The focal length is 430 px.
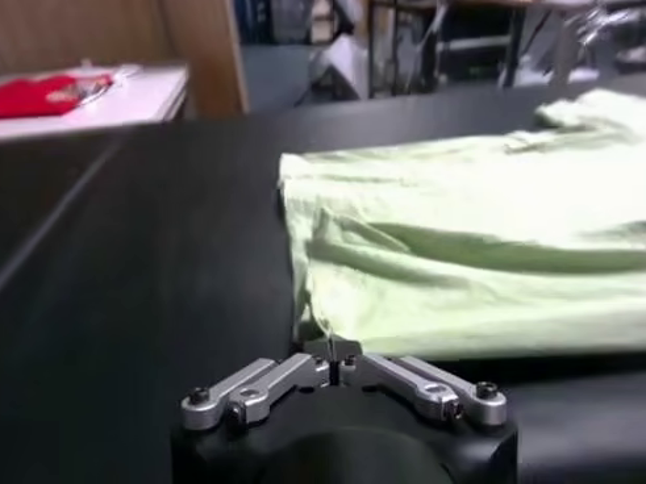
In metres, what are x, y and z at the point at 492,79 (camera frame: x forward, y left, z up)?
(3.677, -1.434, 1.373)

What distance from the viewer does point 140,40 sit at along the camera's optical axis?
1310mm

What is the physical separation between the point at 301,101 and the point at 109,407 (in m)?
3.558

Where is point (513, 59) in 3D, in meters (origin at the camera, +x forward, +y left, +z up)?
(2.351, -1.031, 0.985)

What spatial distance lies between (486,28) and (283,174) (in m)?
3.964

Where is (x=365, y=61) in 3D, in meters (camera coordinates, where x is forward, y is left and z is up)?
(3.447, -0.333, 1.439)

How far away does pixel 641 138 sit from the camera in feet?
1.475

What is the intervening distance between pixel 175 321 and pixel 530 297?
22.8 cm

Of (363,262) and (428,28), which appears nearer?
(363,262)

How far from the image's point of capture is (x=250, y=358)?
0.257 meters

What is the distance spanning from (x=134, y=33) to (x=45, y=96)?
2.111 feet

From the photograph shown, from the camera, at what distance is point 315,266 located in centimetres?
31.1

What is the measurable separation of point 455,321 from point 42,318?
27.8 centimetres

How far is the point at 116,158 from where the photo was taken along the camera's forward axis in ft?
1.781

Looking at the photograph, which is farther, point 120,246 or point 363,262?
point 120,246

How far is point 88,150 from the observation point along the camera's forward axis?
572 millimetres

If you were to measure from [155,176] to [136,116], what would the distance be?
298 mm

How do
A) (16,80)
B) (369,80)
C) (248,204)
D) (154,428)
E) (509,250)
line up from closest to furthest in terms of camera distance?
1. (154,428)
2. (509,250)
3. (248,204)
4. (16,80)
5. (369,80)

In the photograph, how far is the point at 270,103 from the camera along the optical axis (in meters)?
3.669

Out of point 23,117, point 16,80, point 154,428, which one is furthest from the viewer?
point 16,80

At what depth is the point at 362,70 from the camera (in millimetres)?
3361

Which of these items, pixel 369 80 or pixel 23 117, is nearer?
pixel 23 117

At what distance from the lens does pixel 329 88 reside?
3680mm
